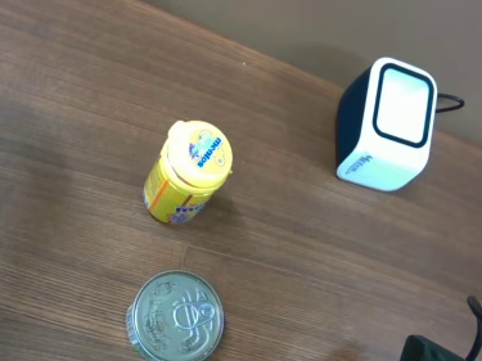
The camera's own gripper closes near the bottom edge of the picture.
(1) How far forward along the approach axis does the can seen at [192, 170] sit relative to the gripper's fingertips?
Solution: 22.2 cm
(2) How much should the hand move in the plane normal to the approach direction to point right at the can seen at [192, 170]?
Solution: 0.1 cm right; 3.7 cm down
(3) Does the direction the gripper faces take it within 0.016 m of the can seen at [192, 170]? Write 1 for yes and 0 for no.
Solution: 0
